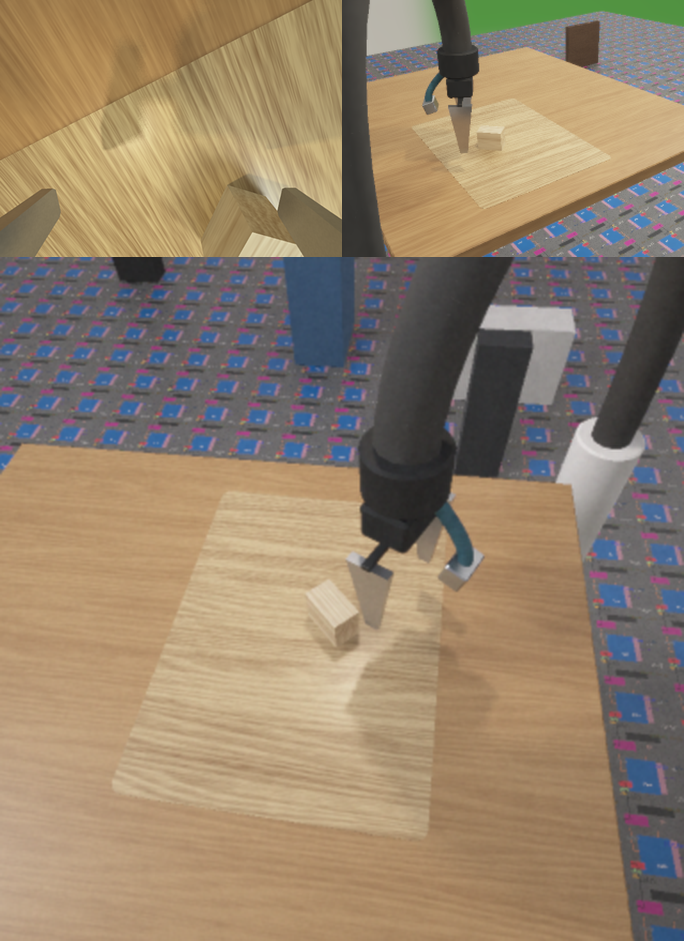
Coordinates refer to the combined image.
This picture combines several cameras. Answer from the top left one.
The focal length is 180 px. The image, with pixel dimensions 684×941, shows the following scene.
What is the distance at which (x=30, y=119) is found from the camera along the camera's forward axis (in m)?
0.119

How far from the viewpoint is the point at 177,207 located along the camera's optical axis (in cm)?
13.8

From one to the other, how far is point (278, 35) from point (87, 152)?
5.49 inches

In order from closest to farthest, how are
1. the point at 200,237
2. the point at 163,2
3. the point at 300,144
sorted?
the point at 163,2, the point at 300,144, the point at 200,237

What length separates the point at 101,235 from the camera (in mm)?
145

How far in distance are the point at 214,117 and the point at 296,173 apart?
0.242 ft

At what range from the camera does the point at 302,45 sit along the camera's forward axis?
108mm

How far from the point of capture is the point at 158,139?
12.3 cm

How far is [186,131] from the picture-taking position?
0.399 feet

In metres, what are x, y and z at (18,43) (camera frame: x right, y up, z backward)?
(-0.089, 0.050, -0.106)

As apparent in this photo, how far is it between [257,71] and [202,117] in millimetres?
43

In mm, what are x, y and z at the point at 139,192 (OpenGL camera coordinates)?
(-23, -47, -134)

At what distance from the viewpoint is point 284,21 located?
0.104 metres

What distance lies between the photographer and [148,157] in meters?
0.127

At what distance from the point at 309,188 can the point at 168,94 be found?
0.409 feet

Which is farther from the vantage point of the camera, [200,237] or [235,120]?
[200,237]

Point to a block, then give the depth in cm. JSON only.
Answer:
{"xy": [247, 228], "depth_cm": 9.8}

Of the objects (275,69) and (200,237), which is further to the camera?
(200,237)
